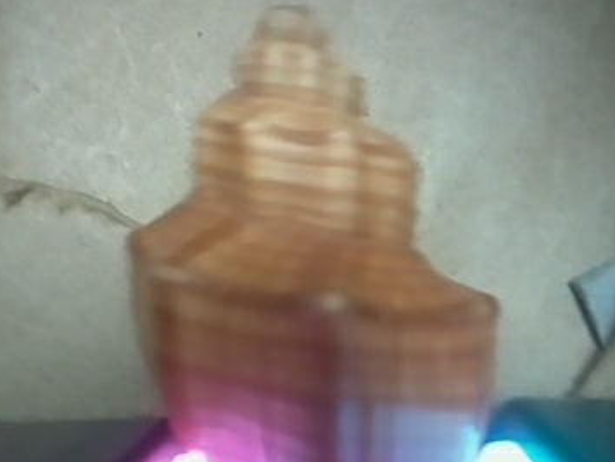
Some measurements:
Please compute the straight-line distance between the surface at (88, 310) and the surface at (19, 220). In cm, please.
=> 1.3
What's the depth of the surface at (183, 135) in this frame in cm?
=> 6.8
Depth to the surface at (85, 385), please. In cm, please.
=> 6.3
Compute the depth of the surface at (19, 220) in camera coordinates. In cm, please.
=> 6.5
